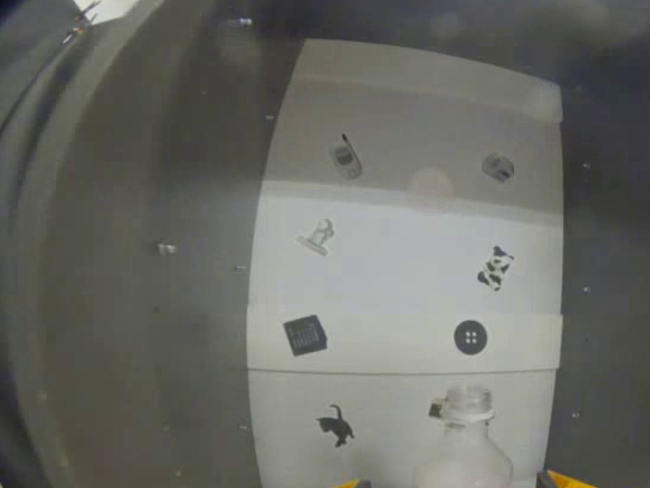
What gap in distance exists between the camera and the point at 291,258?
420 millimetres

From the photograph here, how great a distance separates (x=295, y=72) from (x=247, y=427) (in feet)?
1.598

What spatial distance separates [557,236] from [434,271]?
7.12 inches

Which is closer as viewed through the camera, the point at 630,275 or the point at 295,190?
the point at 630,275

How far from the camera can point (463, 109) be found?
0.463 meters

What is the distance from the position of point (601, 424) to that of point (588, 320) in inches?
5.56

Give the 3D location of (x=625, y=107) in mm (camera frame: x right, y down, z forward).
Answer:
(319, -197, 311)

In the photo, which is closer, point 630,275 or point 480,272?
point 630,275

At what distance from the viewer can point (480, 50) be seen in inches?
17.46

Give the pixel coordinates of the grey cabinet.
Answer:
[147,309]

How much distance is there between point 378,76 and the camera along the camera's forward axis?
0.470 meters

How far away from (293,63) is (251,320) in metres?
0.365

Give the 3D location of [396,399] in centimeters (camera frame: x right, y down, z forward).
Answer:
(7.2, 19.6, 38.8)

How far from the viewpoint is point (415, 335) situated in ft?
1.319

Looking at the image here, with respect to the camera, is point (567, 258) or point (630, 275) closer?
point (630, 275)

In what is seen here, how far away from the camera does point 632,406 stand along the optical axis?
0.805ft

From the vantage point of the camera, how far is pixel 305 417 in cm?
38.4

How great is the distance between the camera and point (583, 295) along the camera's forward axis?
0.366 metres
